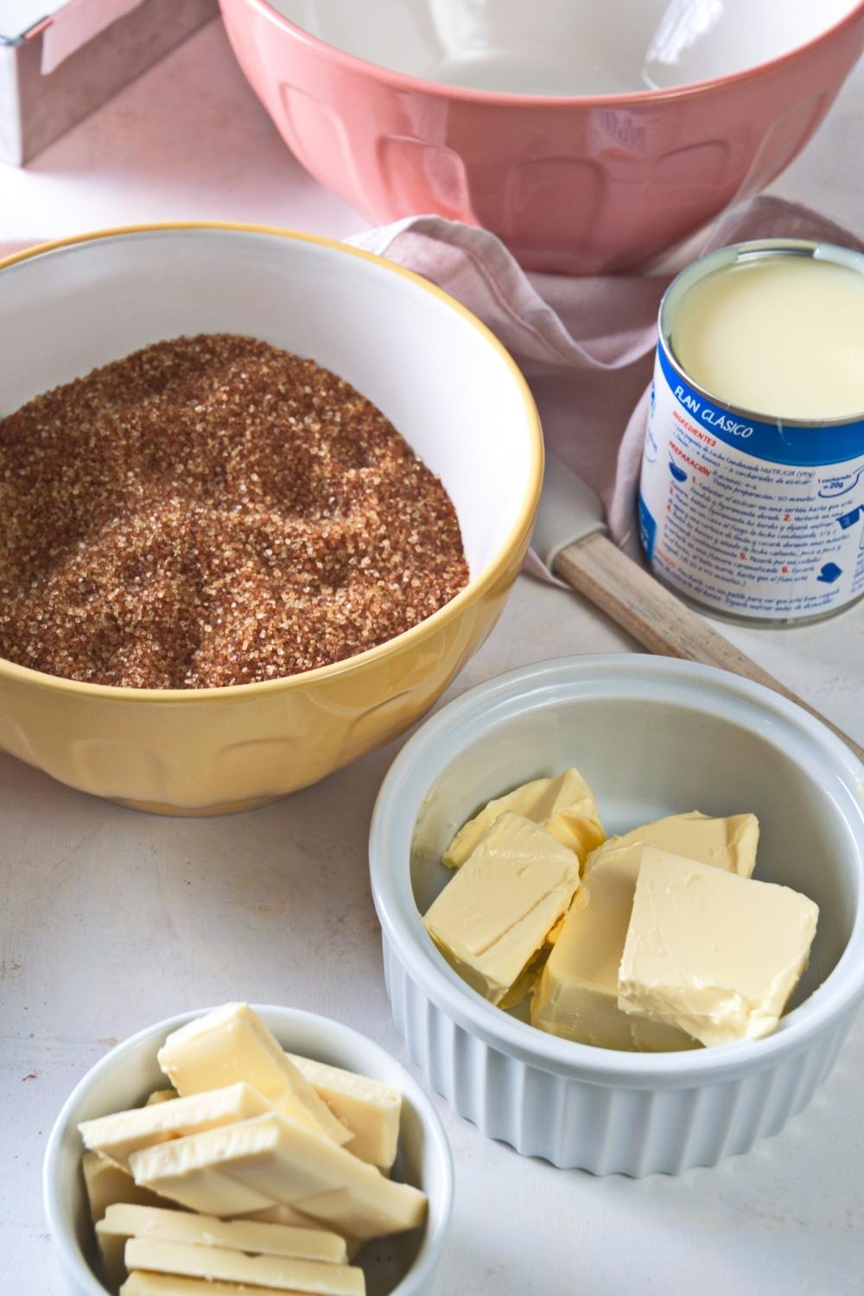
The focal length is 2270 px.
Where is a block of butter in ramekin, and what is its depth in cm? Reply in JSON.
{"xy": [606, 923], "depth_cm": 47.9}
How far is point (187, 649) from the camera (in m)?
0.502
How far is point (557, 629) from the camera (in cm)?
57.7
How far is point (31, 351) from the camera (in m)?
0.560
